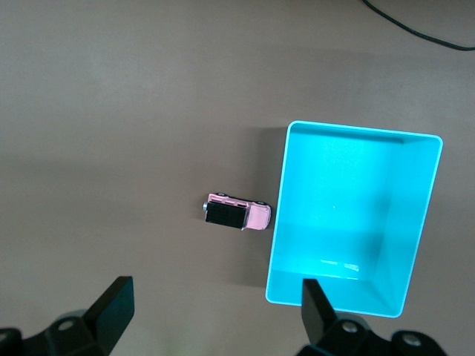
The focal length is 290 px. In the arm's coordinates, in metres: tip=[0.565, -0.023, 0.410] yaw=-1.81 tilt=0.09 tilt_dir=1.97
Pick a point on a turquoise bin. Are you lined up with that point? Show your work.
Turquoise bin: at (357, 185)
Going straight down, the gripper lands at: (246, 175)
Gap right in the picture ≈ 0.207 m
Gap up in the picture ≈ -0.016 m
Picture right, in the arm's axes = (cos(yaw), sin(yaw)) = (cos(-1.81), sin(-1.81)) = (-0.237, -0.972)
Picture up, in the arm's axes = (-sin(yaw), cos(yaw)) = (0.972, -0.237)
Move = gap right * picture right + gap up * picture up = 0.207 * (-0.237, -0.972) + (-0.016) * (0.972, -0.237) = (-0.065, -0.197) m
New position = tip + move = (0.565, -0.023) + (-0.065, -0.197) = (0.500, -0.220) m
Length of the move = sqrt((-0.065)^2 + (-0.197)^2) = 0.207 m
Lined up (within 0.02 m)? 0.207 >= 0.02, so no
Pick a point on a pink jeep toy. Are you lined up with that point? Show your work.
Pink jeep toy: at (226, 211)
Going straight down, the gripper lands at: (246, 175)
Gap right in the picture ≈ -0.033 m
Gap up in the picture ≈ -0.055 m
Picture right, in the arm's axes = (cos(yaw), sin(yaw)) = (cos(-1.81), sin(-1.81)) = (-0.237, -0.972)
Picture up, in the arm's axes = (-sin(yaw), cos(yaw)) = (0.972, -0.237)
Move = gap right * picture right + gap up * picture up = -0.033 * (-0.237, -0.972) + (-0.055) * (0.972, -0.237) = (-0.046, 0.045) m
New position = tip + move = (0.565, -0.023) + (-0.046, 0.045) = (0.519, 0.022) m
Length of the move = sqrt((-0.046)^2 + 0.045^2) = 0.064 m
Lined up (within 0.02 m)? 0.064 >= 0.02, so no
